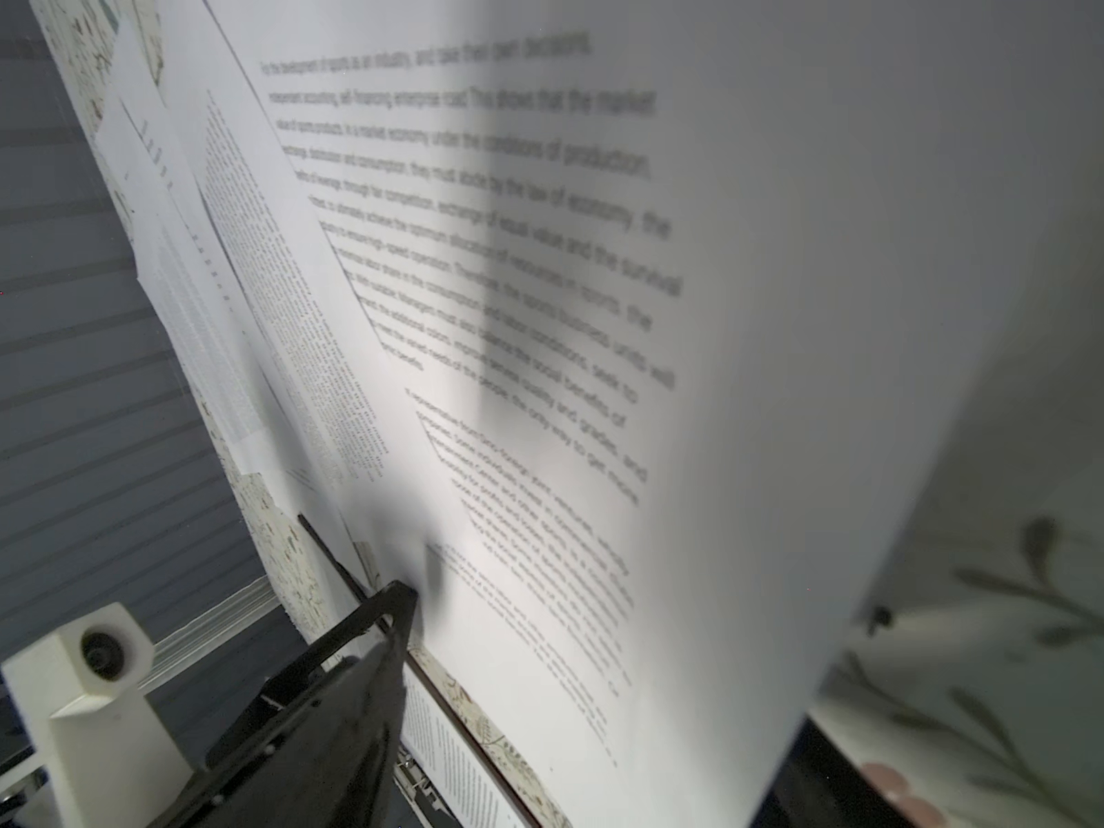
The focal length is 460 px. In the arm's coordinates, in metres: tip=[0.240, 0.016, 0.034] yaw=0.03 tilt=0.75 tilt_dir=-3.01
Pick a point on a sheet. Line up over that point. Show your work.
Sheet: at (674, 234)
Spot straight below the gripper: (626, 591)
Offset right in the image ≈ 0.002 m
Offset up in the image ≈ 0.077 m
Image right, in the arm's axes = (cos(yaw), sin(yaw)) = (cos(0.03), sin(0.03)) = (1.000, 0.030)
Image up, in the arm's axes = (-sin(yaw), cos(yaw)) = (-0.030, 1.000)
Move = offset right * image right + offset up * image up = 0.002 * (1.000, 0.030) + 0.077 * (-0.030, 1.000) = (0.000, 0.077) m
Goal = tip + move = (0.240, 0.016) + (0.000, 0.077) = (0.240, 0.093) m
Length of the move = sqrt(0.000^2 + 0.077^2) = 0.077 m
Lined up before moving (within 0.02 m)? 0.077 >= 0.02, so no
